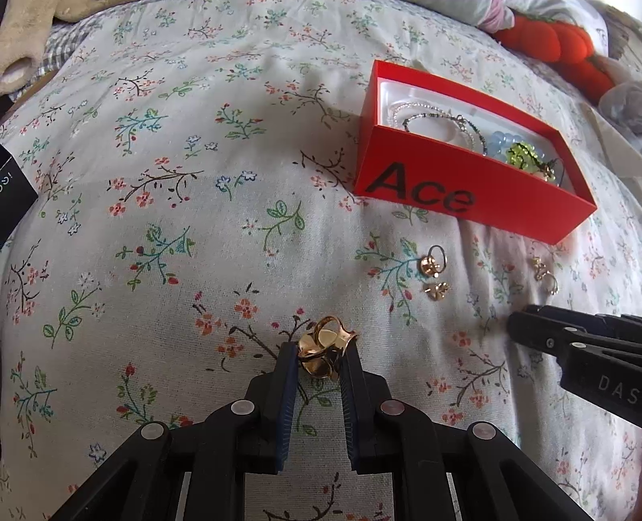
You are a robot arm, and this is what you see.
> Next: the spot at pixel (201, 386) or the spot at pixel (142, 81), which is closer to the camera? Tell me briefly.
The spot at pixel (201, 386).
> Which is farther from the spot the photo was taken from, the spot at pixel (214, 150) or the spot at pixel (507, 167)? Answer in a sentence.
The spot at pixel (214, 150) is further away.
> Depth of the spot at pixel (267, 407) from the viewer? No need to be exact. Tell me briefly.
Approximately 3in.
> The spot at pixel (362, 456): more than 2in from the lens or not? (Y/N)
Y
> Report the depth value at the spot at pixel (289, 412). No need to be exact. Tell me briefly.
Roughly 3in.
> Calculate the distance from the spot at pixel (507, 167) to the spot at pixel (267, 407). No need to be exact. Tell me briefly.
About 7in, straight-line.
